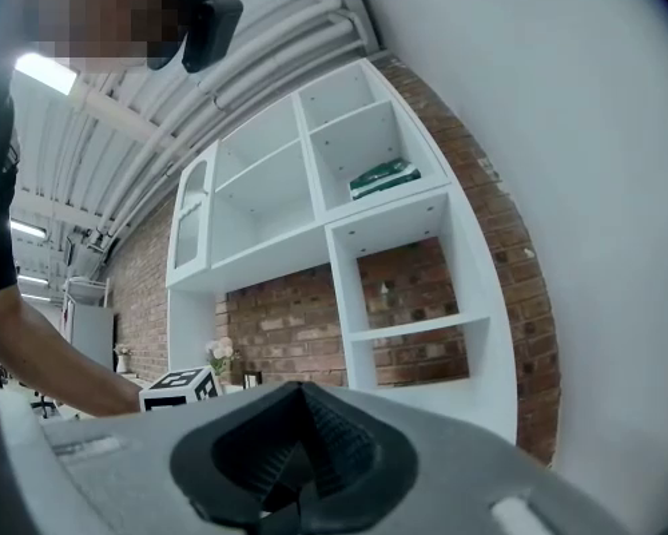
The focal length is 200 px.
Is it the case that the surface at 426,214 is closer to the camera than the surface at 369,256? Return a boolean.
true
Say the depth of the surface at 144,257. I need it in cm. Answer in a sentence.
The camera is 154.3 cm from the surface at 144,257.
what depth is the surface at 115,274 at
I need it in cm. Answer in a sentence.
Its depth is about 194.4 cm.
